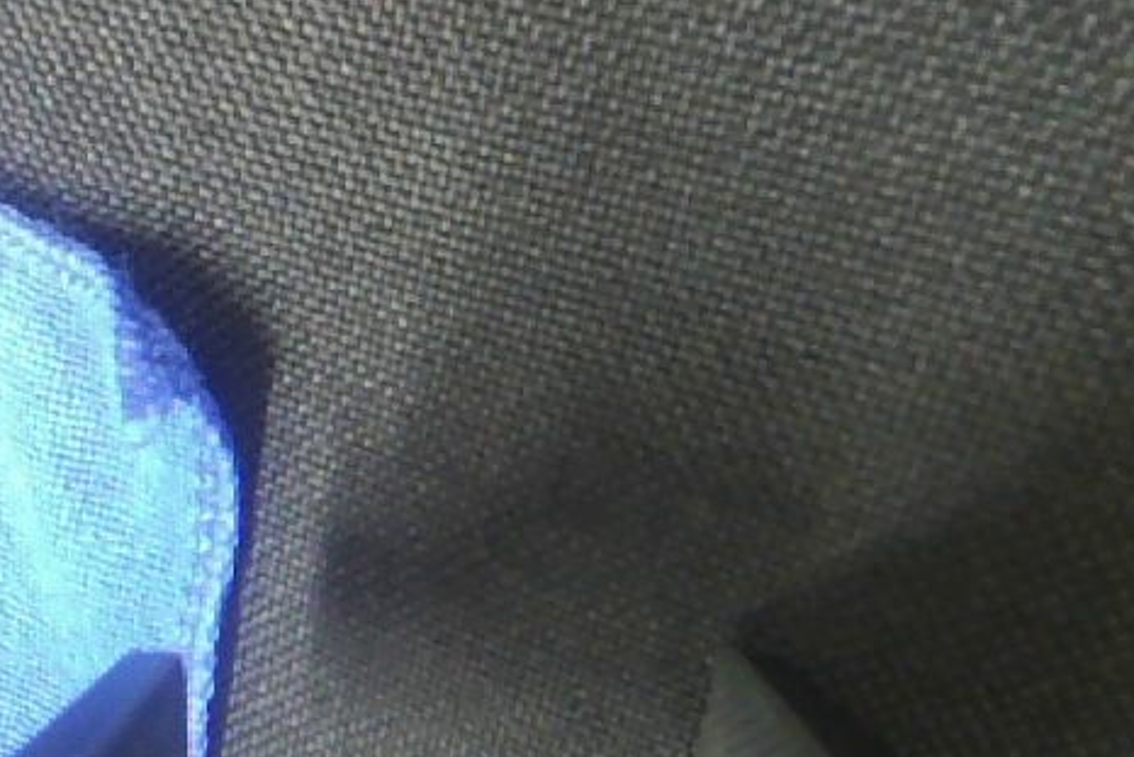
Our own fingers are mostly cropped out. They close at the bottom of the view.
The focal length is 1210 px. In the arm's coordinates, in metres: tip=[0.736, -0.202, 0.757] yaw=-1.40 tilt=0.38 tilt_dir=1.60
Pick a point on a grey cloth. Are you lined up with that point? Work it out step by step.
Grey cloth: pixel (670, 271)
Going straight down, the gripper lands at: (468, 707)
Error right in the image ≈ 0.018 m
Error up in the image ≈ 0.048 m
Image right, in the arm's axes = (cos(yaw), sin(yaw)) = (cos(-1.40), sin(-1.40)) = (0.170, -0.985)
Image up, in the arm's axes = (-sin(yaw), cos(yaw)) = (0.985, 0.170)
Move = error right × image right + error up × image up = 0.018 × (0.170, -0.985) + 0.048 × (0.985, 0.170) = (0.050, -0.010) m
Goal = tip + move = (0.736, -0.202) + (0.050, -0.010) = (0.786, -0.212) m
Distance to move = √(0.050² + (-0.010)²) = 0.051 m
Lined up (within 0.02 m)? 0.051 ≥ 0.02, so no
